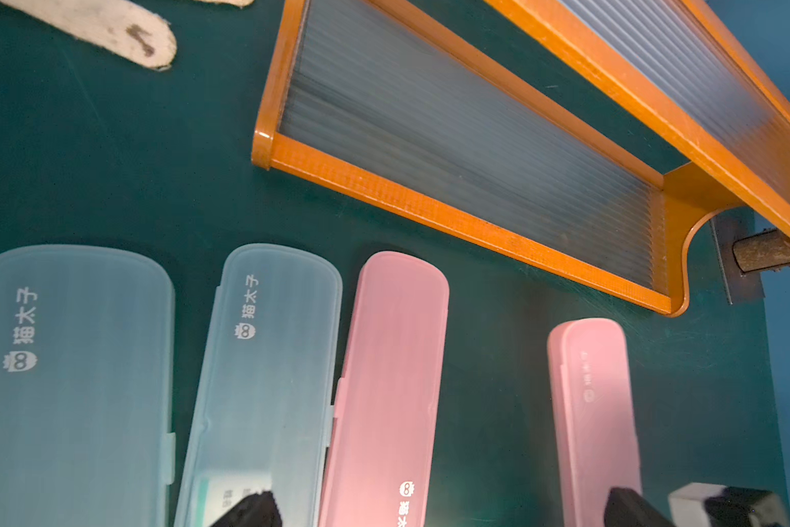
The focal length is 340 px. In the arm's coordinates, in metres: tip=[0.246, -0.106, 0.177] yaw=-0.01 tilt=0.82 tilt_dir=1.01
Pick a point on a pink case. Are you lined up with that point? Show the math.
Pink case: pixel (388, 395)
Spot straight below the gripper: (327, 426)
Gap right in the image: about 0.041 m
Gap up in the image: about 0.017 m
Image right, in the arm's axes = (cos(yaw), sin(yaw)) = (cos(-0.01), sin(-0.01)) = (1.000, -0.010)
Image up, in the arm's axes = (-sin(yaw), cos(yaw)) = (0.010, 1.000)
Move = gap right * image right + gap up * image up = 0.041 * (1.000, -0.010) + 0.017 * (0.010, 1.000) = (0.041, 0.017) m
New position = tip + move = (0.246, -0.106) + (0.041, 0.017) = (0.287, -0.089) m
Distance to move = sqrt(0.041^2 + 0.017^2) = 0.044 m
Lined up (within 0.02 m)? 0.044 >= 0.02, so no
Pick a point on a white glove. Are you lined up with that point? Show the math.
White glove: pixel (118, 19)
Spot straight below the gripper: (327, 426)
Gap right in the image: about -0.137 m
Gap up in the image: about 0.231 m
Image right, in the arm's axes = (cos(yaw), sin(yaw)) = (cos(-0.01), sin(-0.01)) = (1.000, -0.010)
Image up, in the arm's axes = (-sin(yaw), cos(yaw)) = (0.010, 1.000)
Move = gap right * image right + gap up * image up = -0.137 * (1.000, -0.010) + 0.231 * (0.010, 1.000) = (-0.135, 0.232) m
New position = tip + move = (0.246, -0.106) + (-0.135, 0.232) = (0.111, 0.126) m
Distance to move = sqrt((-0.135)^2 + 0.232^2) = 0.268 m
Lined up (within 0.02 m)? 0.268 >= 0.02, so no
